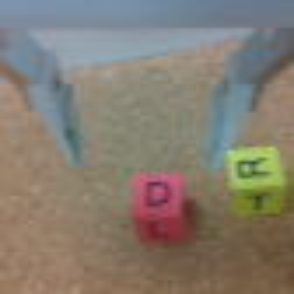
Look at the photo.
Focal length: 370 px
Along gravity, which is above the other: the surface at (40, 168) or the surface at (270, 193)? the surface at (270, 193)
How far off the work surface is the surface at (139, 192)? ~3.7 centimeters
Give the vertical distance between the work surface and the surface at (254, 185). ~3.6 centimeters
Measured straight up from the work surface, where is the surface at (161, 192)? ~3.6 centimeters
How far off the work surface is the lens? ~24.4 centimeters
